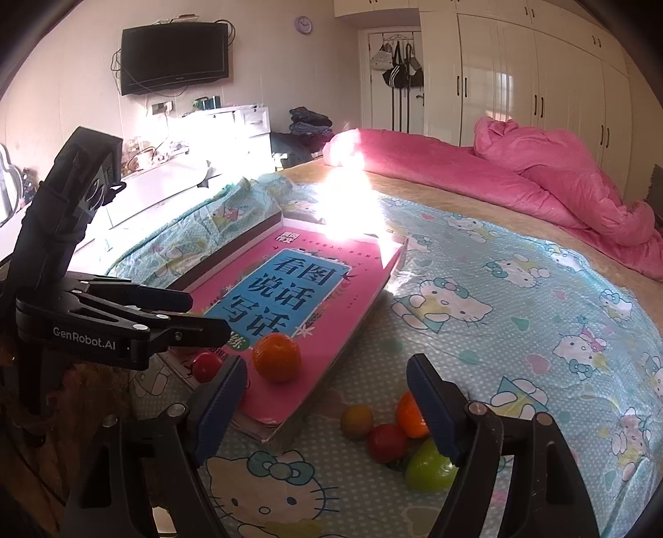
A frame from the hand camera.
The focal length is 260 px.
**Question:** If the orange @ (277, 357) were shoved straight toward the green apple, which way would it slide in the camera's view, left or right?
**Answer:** right

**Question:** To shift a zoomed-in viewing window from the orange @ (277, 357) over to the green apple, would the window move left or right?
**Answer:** right

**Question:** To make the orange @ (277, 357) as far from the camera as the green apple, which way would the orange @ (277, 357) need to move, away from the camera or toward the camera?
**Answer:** toward the camera

